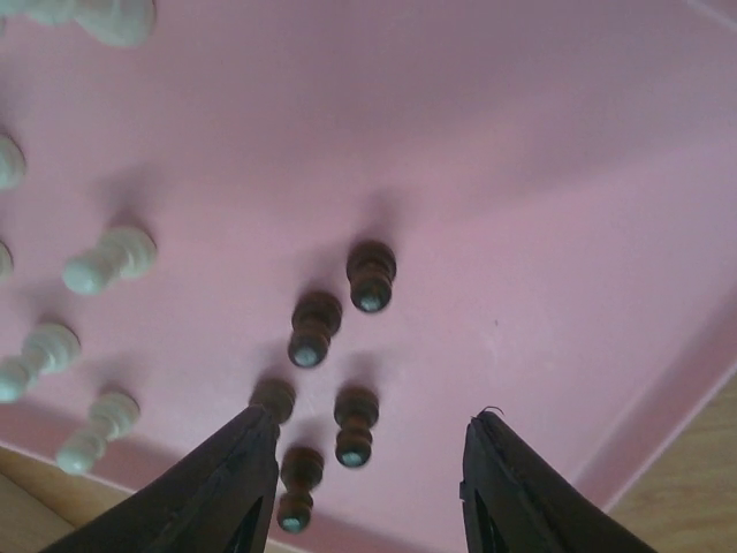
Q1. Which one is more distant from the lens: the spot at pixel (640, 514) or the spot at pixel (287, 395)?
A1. spot at pixel (640, 514)

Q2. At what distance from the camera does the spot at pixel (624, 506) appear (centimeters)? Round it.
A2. 18

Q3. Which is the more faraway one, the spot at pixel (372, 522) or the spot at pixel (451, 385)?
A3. spot at pixel (372, 522)

